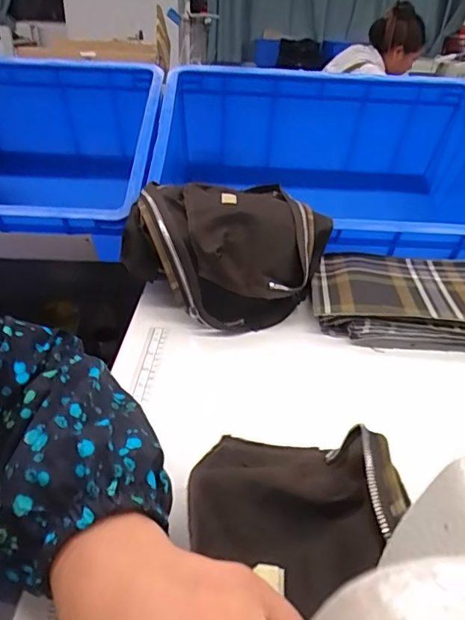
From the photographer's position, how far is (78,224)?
63.8cm

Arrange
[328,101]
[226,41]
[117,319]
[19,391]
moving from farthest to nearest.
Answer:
[226,41] → [328,101] → [117,319] → [19,391]

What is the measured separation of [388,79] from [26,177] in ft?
2.179

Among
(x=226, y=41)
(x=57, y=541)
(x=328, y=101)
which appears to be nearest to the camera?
(x=57, y=541)

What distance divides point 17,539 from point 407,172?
0.911 metres

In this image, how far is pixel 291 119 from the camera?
859mm

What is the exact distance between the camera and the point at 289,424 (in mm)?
535

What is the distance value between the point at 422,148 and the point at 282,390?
0.589 m

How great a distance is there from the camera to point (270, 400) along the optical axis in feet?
1.763

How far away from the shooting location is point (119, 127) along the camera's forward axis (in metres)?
0.839

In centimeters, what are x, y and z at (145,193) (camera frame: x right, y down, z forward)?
(-10.4, -14.0, 58.4)

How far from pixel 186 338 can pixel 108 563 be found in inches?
12.65

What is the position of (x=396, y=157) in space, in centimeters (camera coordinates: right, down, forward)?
(30.8, -28.7, 91.6)

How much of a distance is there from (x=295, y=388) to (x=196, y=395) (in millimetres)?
109

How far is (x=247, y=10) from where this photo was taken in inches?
93.44

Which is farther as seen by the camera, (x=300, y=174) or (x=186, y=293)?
(x=300, y=174)

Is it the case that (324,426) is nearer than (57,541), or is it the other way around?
(57,541)

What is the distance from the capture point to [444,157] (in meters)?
0.878

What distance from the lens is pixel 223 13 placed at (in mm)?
2503

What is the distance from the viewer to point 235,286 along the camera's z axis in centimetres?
53.0

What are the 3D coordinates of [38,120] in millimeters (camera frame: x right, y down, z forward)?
(-339, -331, 854)

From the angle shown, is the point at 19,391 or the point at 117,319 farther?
the point at 117,319

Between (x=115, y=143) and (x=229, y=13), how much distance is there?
6.613ft
